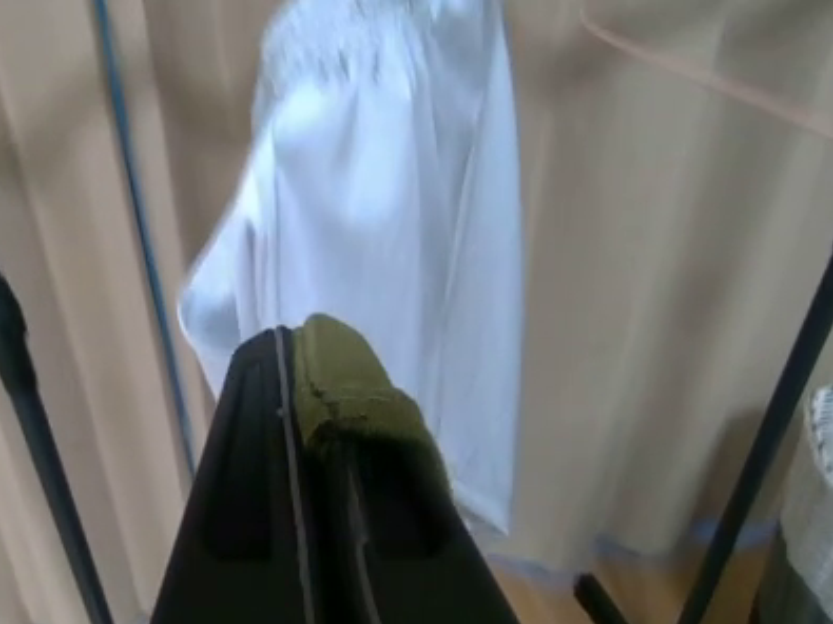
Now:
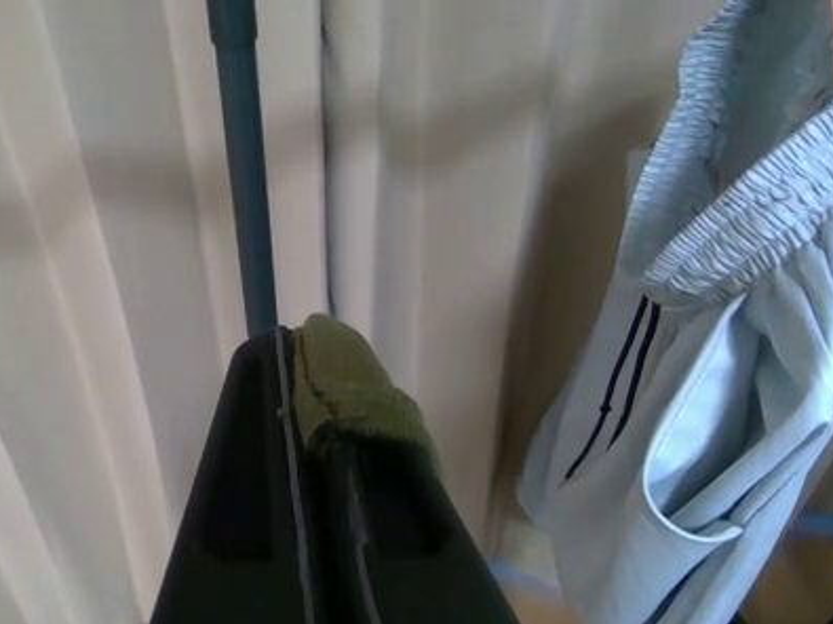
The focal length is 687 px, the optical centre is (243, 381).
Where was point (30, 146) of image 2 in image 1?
out of view
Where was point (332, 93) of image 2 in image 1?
[116, 58]
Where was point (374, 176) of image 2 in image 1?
[156, 139]
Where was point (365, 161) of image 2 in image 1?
[146, 125]
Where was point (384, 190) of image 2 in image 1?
[177, 157]
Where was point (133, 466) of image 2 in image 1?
out of view
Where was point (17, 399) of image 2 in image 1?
out of view
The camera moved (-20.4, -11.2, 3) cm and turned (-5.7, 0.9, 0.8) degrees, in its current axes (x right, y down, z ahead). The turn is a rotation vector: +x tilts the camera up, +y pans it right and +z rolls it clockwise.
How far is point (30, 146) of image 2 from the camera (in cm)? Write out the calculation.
Same point in image 1: out of view, so can't triangulate
Depth ≈ 55.7 cm
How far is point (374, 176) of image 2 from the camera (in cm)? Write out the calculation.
Same point in image 1: (156, 139)
Lens distortion: small
With the camera's turn undone = (156, 139) rotated by (5.7, -0.9, -0.8) degrees = (137, 60)
Disparity in x = 137 − 374 = -237 px
Pixels from centre = 137 − 243 = -106 px
Depth = (focal length × move right − pixels from centre × move ahead) / disparity = (687 × (-20.4) − (-106) × 3) / (-237) = (-14014.8 − (-318)) / (-237) = -13696.8 / (-237) = 57.8 cm
